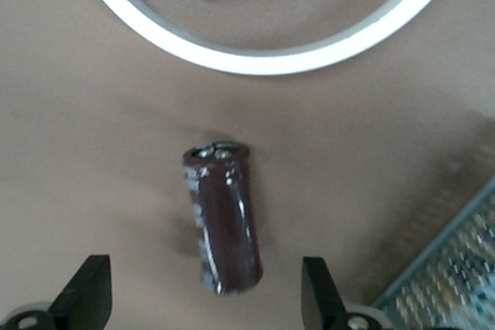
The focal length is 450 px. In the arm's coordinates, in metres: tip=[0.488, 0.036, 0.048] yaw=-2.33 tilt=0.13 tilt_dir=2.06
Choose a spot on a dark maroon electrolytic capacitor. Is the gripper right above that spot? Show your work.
Dark maroon electrolytic capacitor: pixel (218, 169)
Spot straight below the gripper: (212, 252)
Offset right in the image ≈ 0.004 m
Offset up in the image ≈ 0.037 m
Image right, in the arm's axes = (cos(yaw), sin(yaw)) = (cos(-2.33), sin(-2.33)) = (-0.688, -0.725)
Image up, in the arm's axes = (-sin(yaw), cos(yaw)) = (0.725, -0.688)
Move = offset right × image right + offset up × image up = 0.004 × (-0.688, -0.725) + 0.037 × (0.725, -0.688) = (0.024, -0.028) m
New position = tip + move = (0.488, 0.036) + (0.024, -0.028) = (0.512, 0.008) m
Distance to move = √(0.024² + (-0.028)²) = 0.037 m
Lined up (within 0.02 m)? 0.037 ≥ 0.02, so no
